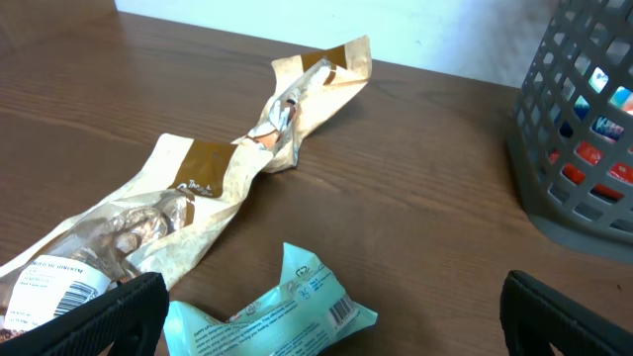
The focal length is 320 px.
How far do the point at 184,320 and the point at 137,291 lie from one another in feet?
0.413

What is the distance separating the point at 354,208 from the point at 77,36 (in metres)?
0.555

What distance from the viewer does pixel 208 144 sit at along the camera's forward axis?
30.6 centimetres

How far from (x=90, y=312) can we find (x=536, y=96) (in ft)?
1.306

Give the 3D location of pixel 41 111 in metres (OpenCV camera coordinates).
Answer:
(-0.325, -0.079, 0.372)

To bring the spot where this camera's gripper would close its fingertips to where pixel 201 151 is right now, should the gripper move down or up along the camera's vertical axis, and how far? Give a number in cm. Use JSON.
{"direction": "up", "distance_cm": 6.0}

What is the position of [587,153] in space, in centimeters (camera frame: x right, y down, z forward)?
(21.5, -2.0, 25.3)

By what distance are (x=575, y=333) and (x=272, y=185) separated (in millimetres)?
280

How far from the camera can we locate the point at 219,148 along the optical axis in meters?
0.295

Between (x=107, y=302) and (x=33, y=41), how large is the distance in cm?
63.2

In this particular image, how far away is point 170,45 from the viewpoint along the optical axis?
0.536 meters

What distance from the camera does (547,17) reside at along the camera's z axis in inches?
19.29

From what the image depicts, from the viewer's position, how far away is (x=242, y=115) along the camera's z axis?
0.409 m

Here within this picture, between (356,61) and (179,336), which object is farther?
(356,61)

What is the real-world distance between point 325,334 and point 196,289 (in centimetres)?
10.6

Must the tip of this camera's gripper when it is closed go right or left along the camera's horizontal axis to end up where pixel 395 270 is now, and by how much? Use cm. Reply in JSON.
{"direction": "right", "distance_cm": 6.5}

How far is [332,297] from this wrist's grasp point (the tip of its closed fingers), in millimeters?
115

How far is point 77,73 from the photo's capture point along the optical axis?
1.447 feet

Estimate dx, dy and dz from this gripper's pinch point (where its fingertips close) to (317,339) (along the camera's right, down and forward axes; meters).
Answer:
(0.001, 0.060, 0.092)

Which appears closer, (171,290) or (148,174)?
(171,290)

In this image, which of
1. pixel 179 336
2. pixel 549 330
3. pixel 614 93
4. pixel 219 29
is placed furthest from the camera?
pixel 219 29

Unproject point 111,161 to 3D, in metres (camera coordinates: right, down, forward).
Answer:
(-0.211, -0.018, 0.325)

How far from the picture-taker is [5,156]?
0.314 metres

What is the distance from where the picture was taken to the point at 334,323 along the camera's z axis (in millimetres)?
195

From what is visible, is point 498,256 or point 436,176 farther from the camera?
point 436,176

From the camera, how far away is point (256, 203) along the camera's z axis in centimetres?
30.4

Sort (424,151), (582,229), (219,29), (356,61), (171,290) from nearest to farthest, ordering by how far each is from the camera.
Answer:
1. (171,290)
2. (582,229)
3. (356,61)
4. (424,151)
5. (219,29)
